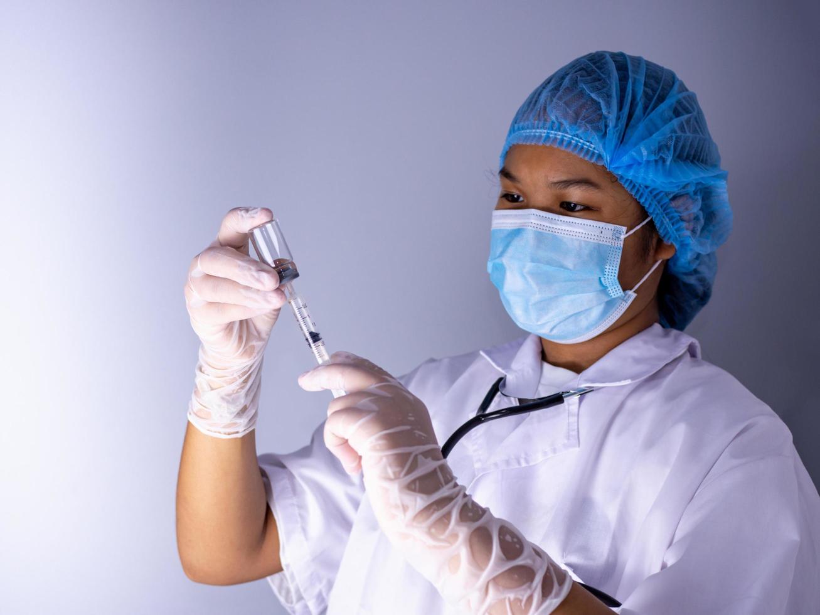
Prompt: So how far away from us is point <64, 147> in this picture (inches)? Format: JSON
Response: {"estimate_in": 48.3}

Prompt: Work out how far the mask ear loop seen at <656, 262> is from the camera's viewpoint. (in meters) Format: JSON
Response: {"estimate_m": 1.151}

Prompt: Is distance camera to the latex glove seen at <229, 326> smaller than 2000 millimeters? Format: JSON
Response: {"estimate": true}

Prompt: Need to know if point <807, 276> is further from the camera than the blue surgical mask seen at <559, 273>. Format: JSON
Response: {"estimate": true}

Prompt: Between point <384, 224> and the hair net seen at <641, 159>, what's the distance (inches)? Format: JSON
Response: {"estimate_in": 14.6}

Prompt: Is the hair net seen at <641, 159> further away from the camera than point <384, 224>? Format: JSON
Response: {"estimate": false}

